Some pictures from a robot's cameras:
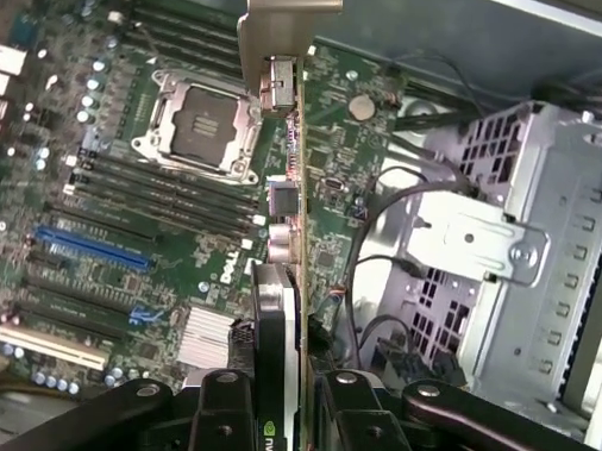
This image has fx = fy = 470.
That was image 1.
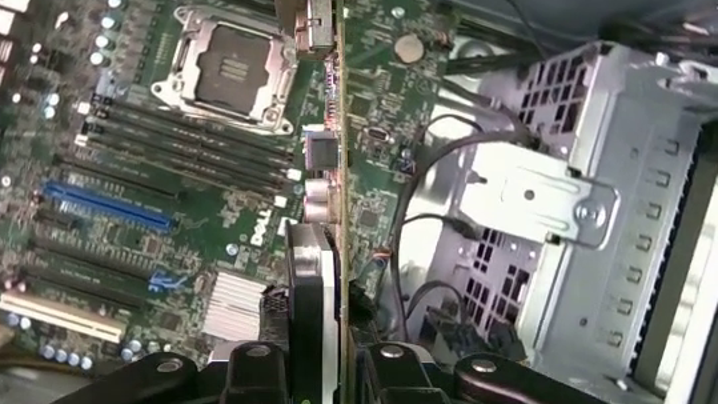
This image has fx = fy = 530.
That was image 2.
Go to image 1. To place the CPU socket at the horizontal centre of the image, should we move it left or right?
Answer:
right
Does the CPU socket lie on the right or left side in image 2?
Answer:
left
